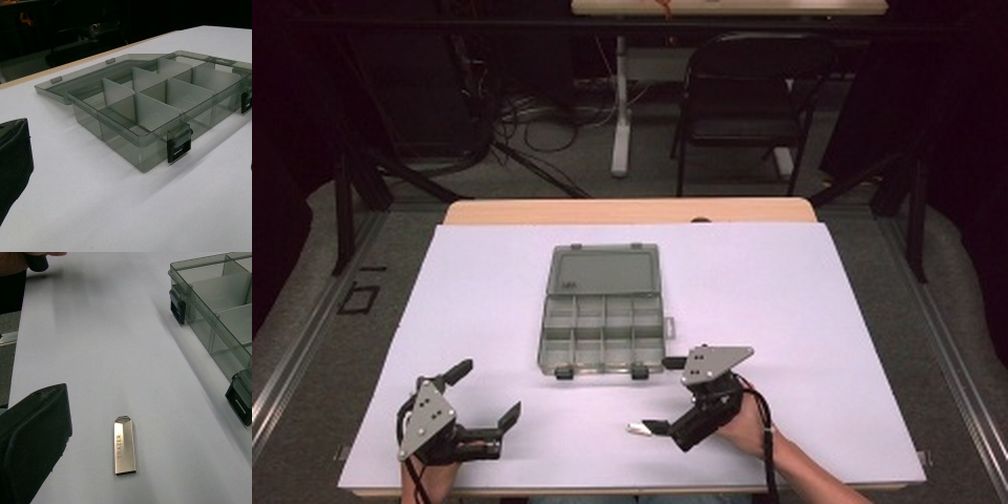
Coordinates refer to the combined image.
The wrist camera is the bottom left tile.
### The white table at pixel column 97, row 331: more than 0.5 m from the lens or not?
no

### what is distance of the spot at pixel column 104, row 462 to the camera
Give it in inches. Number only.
5.8

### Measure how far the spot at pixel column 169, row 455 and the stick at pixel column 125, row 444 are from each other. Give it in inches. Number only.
1.1

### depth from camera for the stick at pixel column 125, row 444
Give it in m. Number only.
0.149

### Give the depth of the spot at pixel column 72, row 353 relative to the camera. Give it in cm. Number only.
22.0

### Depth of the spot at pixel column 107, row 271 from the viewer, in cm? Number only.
32.4

